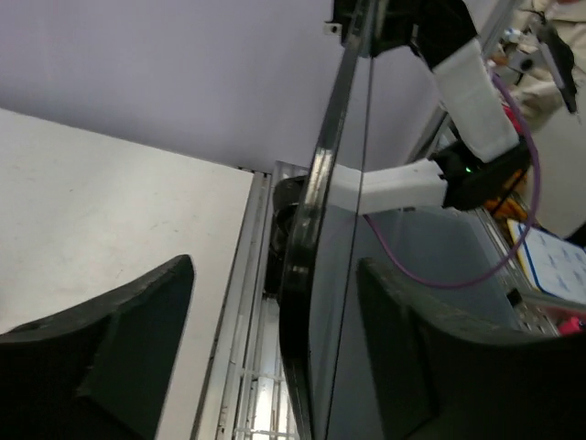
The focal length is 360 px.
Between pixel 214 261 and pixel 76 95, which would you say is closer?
pixel 214 261

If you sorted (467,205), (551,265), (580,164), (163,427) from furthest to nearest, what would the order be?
1. (580,164)
2. (551,265)
3. (467,205)
4. (163,427)

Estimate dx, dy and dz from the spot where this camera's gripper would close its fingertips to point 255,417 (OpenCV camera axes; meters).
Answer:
(-0.032, 0.217, 0.280)

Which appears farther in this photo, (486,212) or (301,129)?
(486,212)

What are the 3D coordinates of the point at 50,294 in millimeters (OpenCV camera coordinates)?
(-312, 94, 471)

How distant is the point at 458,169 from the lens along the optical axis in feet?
1.719

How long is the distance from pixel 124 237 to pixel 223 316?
0.210 metres

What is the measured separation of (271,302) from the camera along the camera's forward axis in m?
0.560

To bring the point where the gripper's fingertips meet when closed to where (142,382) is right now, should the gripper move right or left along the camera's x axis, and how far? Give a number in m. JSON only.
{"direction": "left", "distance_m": 0.036}

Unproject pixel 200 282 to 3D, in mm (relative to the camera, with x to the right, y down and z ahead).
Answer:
(-131, 91, 551)

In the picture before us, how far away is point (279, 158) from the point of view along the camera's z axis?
84.1cm

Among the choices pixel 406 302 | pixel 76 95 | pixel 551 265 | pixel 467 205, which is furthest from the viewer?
pixel 551 265

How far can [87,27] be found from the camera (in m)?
0.676

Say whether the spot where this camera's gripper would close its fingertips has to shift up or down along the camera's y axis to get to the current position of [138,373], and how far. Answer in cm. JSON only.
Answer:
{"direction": "down", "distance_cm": 2.5}

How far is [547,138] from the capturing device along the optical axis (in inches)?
91.86

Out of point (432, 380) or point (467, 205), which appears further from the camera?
point (467, 205)

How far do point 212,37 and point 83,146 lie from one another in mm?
335

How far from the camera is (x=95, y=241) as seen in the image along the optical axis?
0.554 metres

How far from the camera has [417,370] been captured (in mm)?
82

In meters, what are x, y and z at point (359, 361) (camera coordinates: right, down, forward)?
(0.107, 0.201, 0.522)

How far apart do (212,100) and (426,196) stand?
18.83 inches

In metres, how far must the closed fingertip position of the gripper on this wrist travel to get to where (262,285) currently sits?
0.440

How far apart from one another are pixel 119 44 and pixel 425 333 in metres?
0.800

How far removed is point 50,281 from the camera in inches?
19.07

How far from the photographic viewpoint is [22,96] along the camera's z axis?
2.505 ft

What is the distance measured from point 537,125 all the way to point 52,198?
5.414ft

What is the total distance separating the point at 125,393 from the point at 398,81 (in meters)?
0.753
